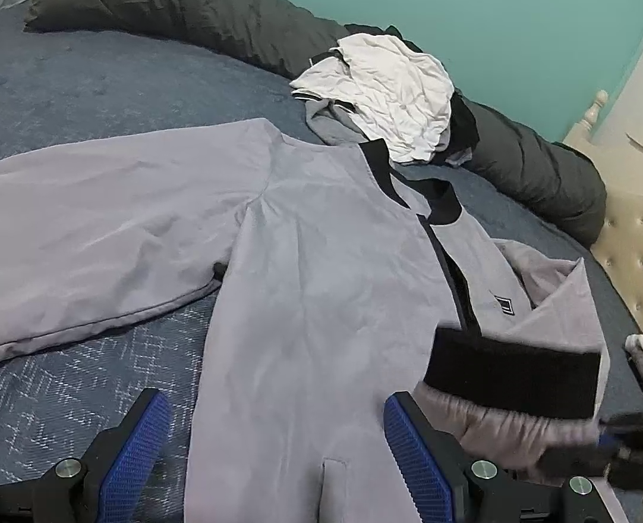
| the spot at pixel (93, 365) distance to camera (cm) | 14.5 |
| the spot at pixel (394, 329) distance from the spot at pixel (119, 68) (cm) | 49.1 |
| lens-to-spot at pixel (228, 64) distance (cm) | 60.0 |
